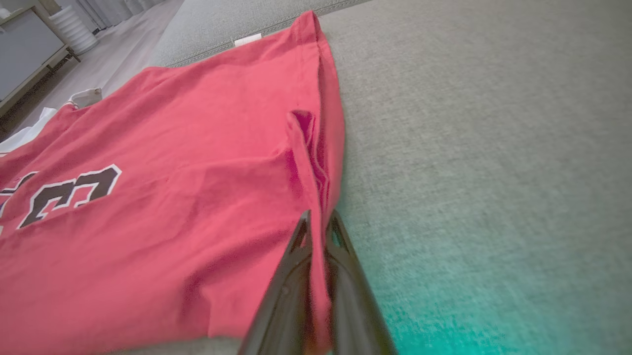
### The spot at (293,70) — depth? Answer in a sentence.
Along the camera's viewing axis, the spot at (293,70) is 6.4 inches out.

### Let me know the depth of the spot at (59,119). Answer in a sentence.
Judging by eye, the spot at (59,119) is 8.7 inches from the camera.

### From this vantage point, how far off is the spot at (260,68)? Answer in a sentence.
From the viewpoint of this photo, the spot at (260,68) is 7.2 inches away.

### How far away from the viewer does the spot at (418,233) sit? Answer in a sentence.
Measured from the camera, the spot at (418,233) is 3.6 inches away.

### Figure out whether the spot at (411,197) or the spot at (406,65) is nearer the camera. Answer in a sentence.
Checking the spot at (406,65) against the spot at (411,197), the one with less depth is the spot at (411,197).

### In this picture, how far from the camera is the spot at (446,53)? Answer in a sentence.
Relative to the camera, the spot at (446,53) sits at a depth of 5.9 inches.

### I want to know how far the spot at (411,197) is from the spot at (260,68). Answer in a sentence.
The distance from the spot at (411,197) to the spot at (260,68) is 5.9 inches.

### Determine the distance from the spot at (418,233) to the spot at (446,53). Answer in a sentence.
The straight-line distance between the spot at (418,233) and the spot at (446,53) is 5.0 inches.

